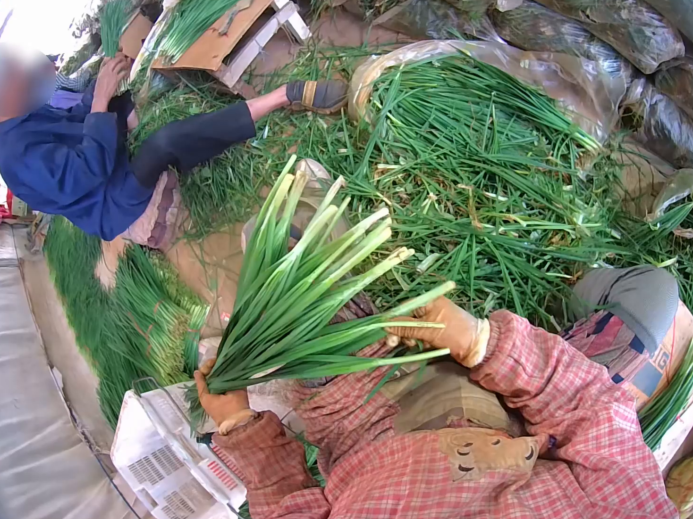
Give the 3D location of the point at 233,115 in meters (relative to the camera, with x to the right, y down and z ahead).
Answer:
(-0.294, -0.372, 0.644)

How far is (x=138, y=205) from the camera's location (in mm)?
696

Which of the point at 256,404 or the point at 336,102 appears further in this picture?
the point at 256,404

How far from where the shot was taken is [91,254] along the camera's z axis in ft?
3.587

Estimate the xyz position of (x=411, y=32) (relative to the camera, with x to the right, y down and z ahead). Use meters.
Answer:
(0.200, -0.747, 0.716)

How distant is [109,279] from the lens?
106.6 centimetres

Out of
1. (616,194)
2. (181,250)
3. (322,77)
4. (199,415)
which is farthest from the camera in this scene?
(181,250)

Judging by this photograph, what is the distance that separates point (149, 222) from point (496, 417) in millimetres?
997

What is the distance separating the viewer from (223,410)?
0.331 meters

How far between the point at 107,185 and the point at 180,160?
0.254 m

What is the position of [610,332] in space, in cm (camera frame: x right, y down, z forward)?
(34.8, 9.5, 25.4)

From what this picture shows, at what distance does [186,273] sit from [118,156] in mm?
481

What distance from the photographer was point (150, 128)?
744 mm

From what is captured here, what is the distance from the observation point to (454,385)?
0.297 meters

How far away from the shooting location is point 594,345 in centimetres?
26.9

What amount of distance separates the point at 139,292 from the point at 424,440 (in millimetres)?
926

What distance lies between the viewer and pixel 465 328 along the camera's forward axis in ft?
0.884

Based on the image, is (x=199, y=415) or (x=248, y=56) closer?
(x=199, y=415)

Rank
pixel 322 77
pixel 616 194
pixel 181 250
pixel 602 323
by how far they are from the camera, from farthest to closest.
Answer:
pixel 181 250
pixel 322 77
pixel 616 194
pixel 602 323

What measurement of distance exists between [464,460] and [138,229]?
998 millimetres

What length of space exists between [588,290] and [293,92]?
0.853 m

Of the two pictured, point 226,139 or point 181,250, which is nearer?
point 226,139

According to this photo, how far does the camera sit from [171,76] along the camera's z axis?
0.771m
